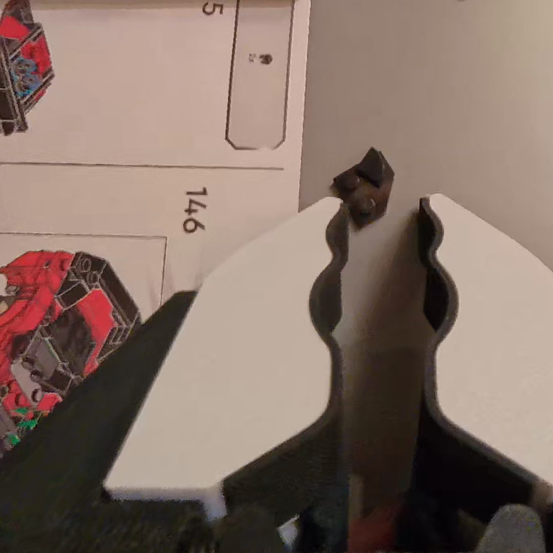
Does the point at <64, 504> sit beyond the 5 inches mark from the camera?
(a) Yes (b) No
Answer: b
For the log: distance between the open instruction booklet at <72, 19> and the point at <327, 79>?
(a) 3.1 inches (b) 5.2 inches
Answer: a
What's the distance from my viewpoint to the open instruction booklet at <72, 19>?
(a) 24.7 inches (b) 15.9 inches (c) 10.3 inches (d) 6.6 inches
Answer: d
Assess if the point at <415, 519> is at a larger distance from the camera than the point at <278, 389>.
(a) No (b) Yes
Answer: b
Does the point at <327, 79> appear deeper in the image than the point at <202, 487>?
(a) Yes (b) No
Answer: a
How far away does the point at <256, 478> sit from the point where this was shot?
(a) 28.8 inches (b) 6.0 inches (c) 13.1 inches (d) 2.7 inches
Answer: d
